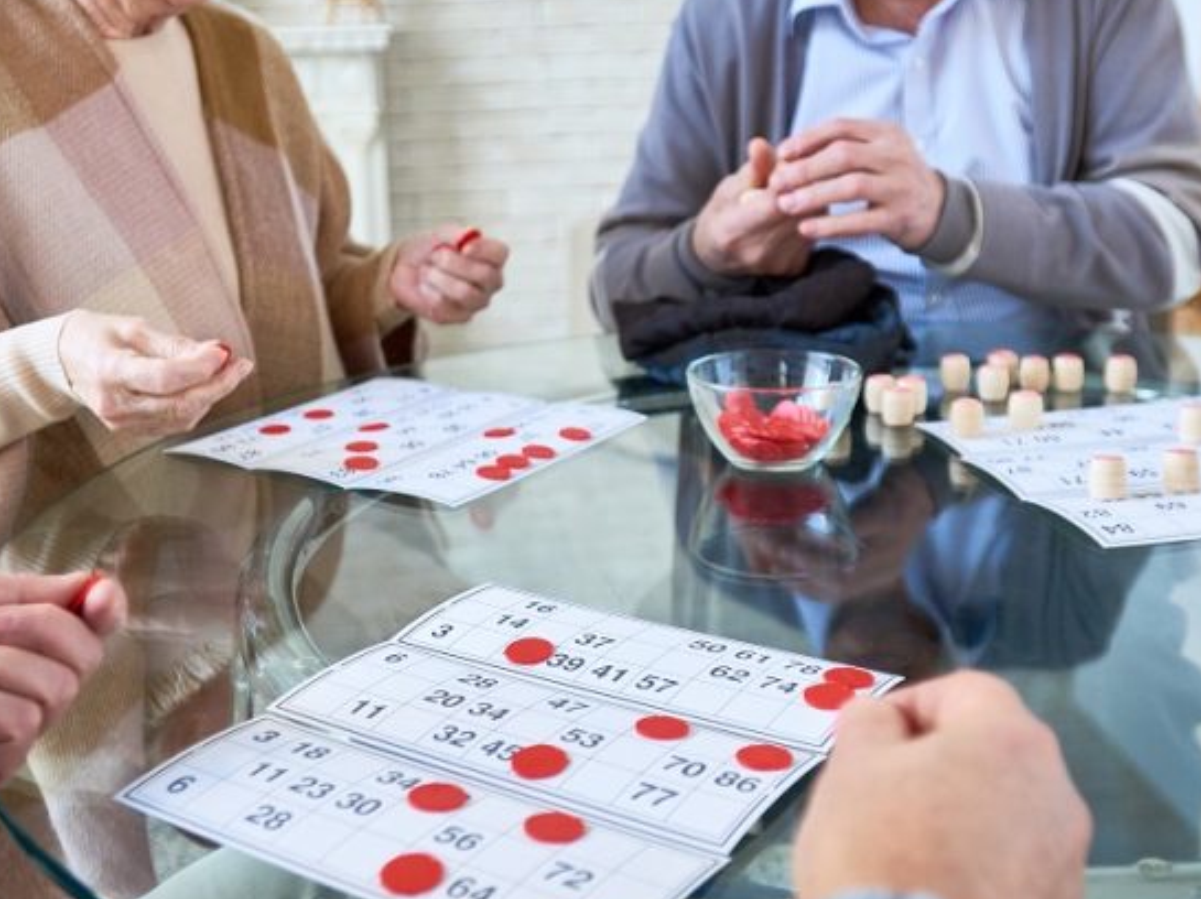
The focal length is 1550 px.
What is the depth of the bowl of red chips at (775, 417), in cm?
126.5
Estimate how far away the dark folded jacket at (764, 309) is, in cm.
158.1
